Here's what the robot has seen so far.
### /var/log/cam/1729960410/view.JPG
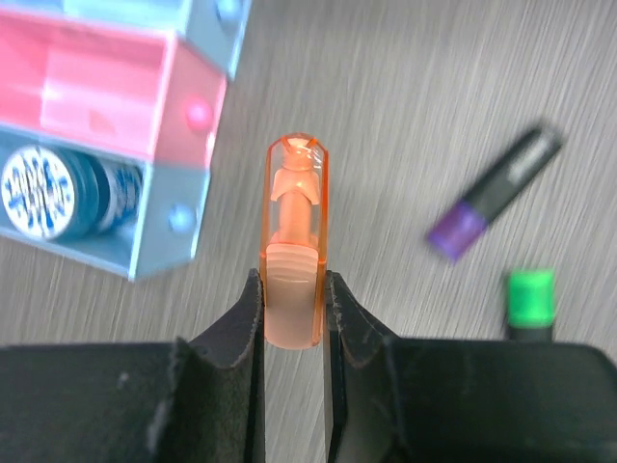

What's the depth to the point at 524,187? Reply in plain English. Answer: The depth of the point at 524,187 is 246 mm.
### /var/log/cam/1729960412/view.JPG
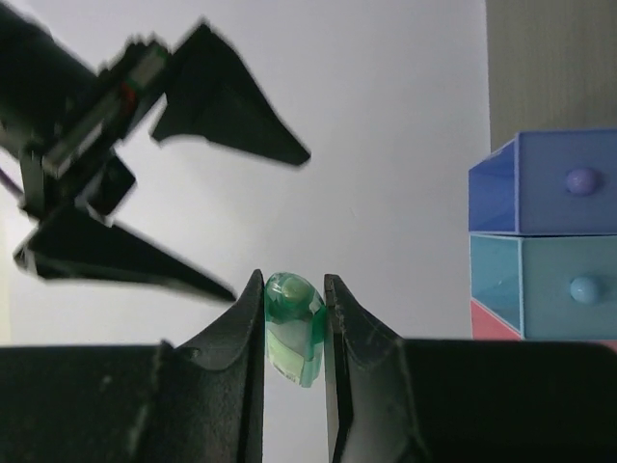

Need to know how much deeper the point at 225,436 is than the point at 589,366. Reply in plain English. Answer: Measured from the camera, the point at 225,436 sits behind the point at 589,366 by 29 mm.
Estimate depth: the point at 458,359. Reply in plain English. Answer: Relative to the camera, the point at 458,359 sits at a depth of 35 mm.
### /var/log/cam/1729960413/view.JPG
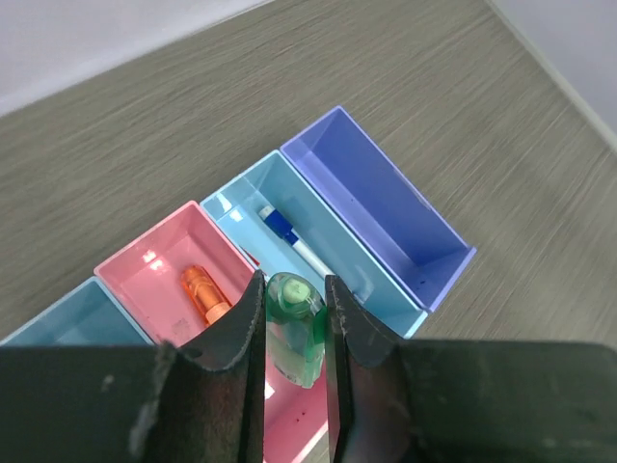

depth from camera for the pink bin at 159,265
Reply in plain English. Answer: The depth at the pink bin at 159,265 is 298 mm.
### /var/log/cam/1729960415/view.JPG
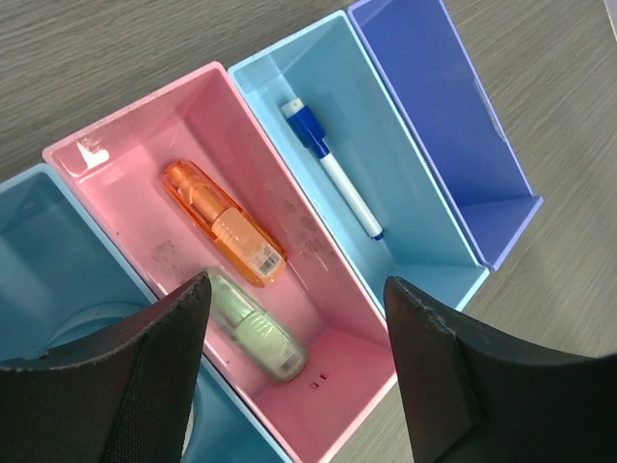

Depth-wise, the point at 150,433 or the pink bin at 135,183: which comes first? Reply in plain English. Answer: Of the point at 150,433 and the pink bin at 135,183, the shallower in depth is the point at 150,433.
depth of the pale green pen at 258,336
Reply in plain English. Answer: From the viewpoint of this photo, the pale green pen at 258,336 is 215 mm away.
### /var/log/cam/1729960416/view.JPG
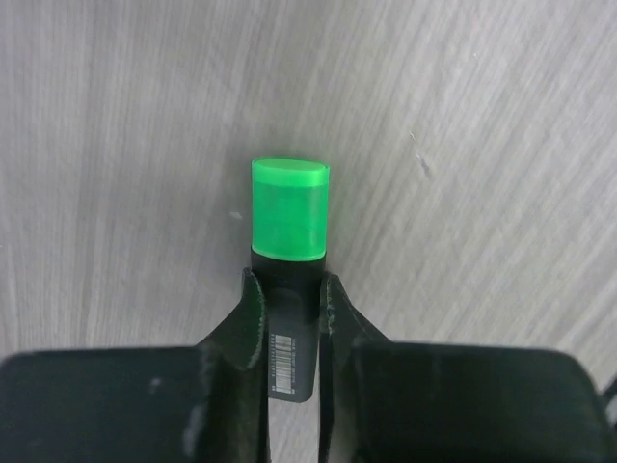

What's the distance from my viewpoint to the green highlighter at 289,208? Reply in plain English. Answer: The green highlighter at 289,208 has a depth from the camera of 117 mm.
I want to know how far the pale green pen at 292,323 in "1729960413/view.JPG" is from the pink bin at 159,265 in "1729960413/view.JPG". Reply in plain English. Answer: From the pale green pen at 292,323 in "1729960413/view.JPG" to the pink bin at 159,265 in "1729960413/view.JPG" it is 204 mm.
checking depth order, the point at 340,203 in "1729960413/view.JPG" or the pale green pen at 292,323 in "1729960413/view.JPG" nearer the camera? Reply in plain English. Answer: Weighing the point at 340,203 in "1729960413/view.JPG" against the pale green pen at 292,323 in "1729960413/view.JPG" for camera distance, the nearer is the pale green pen at 292,323 in "1729960413/view.JPG".
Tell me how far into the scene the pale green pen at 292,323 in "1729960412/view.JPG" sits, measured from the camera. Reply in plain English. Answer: Along the camera's viewing axis, the pale green pen at 292,323 in "1729960412/view.JPG" is 129 mm out.
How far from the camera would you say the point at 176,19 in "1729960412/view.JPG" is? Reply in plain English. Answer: The point at 176,19 in "1729960412/view.JPG" lies at roughly 650 mm from the camera.
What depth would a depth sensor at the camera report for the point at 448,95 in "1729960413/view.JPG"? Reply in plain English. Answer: The estimated depth of the point at 448,95 in "1729960413/view.JPG" from the camera is 464 mm.
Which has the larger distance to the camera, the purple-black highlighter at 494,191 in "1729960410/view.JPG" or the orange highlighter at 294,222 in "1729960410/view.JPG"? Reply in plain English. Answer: Between the orange highlighter at 294,222 in "1729960410/view.JPG" and the purple-black highlighter at 494,191 in "1729960410/view.JPG", the one that lies farther from the camera is the purple-black highlighter.
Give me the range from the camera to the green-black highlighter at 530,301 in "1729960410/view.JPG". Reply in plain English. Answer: Looking through the camera, the green-black highlighter at 530,301 in "1729960410/view.JPG" is about 245 mm away.
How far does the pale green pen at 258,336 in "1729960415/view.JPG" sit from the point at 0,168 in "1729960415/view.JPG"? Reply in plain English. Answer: The point at 0,168 in "1729960415/view.JPG" and the pale green pen at 258,336 in "1729960415/view.JPG" are 151 mm apart.
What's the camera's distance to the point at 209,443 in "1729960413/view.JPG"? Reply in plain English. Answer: The depth of the point at 209,443 in "1729960413/view.JPG" is 50 mm.
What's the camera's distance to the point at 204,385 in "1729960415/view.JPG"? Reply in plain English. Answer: The distance from the camera to the point at 204,385 in "1729960415/view.JPG" comes out to 216 mm.
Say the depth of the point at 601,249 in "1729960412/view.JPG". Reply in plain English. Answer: The point at 601,249 in "1729960412/view.JPG" has a depth from the camera of 261 mm.
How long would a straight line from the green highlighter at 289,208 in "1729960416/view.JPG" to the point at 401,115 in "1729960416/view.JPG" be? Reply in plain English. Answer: Measured in 3D, the distance from the green highlighter at 289,208 in "1729960416/view.JPG" to the point at 401,115 in "1729960416/view.JPG" is 48 mm.
